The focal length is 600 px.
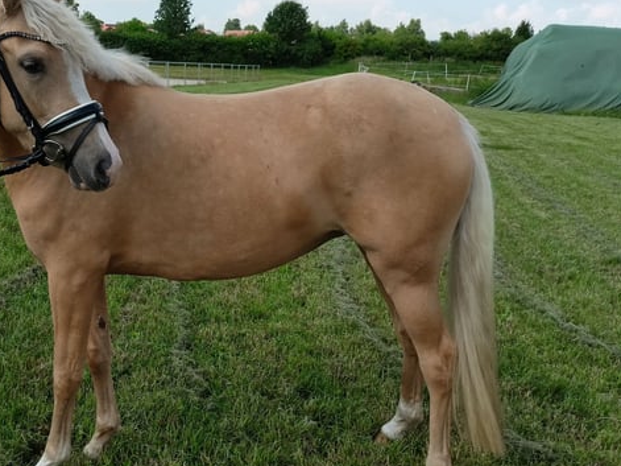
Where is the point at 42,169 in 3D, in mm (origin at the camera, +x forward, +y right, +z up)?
(2483, -1158, 273)

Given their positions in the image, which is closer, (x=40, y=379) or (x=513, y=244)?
(x=40, y=379)

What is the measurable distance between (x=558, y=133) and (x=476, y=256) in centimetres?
1499

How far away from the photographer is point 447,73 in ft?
130

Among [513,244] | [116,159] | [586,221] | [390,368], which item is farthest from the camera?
[586,221]

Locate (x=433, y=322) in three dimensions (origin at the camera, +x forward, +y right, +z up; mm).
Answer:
(2779, 532, -394)

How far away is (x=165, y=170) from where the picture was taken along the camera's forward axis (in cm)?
261

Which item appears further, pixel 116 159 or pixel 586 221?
pixel 586 221

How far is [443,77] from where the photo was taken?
35.9 meters

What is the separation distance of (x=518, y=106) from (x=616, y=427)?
936 inches

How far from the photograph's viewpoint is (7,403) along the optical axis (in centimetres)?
312

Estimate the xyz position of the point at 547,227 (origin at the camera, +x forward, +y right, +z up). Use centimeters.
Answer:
(760, 279, 8)

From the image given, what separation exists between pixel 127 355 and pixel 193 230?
5.02ft

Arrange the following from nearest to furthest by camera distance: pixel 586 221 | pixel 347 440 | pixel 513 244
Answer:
1. pixel 347 440
2. pixel 513 244
3. pixel 586 221

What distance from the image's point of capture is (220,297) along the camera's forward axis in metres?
4.82

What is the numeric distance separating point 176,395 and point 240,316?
116 cm

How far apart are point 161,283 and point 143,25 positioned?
5193cm

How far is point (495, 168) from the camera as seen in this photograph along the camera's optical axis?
36.6ft

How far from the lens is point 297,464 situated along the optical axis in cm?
297

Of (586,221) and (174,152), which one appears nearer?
(174,152)

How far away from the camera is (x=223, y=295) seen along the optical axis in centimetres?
487

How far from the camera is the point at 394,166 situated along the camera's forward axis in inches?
105

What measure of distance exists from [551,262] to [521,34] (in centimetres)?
4864
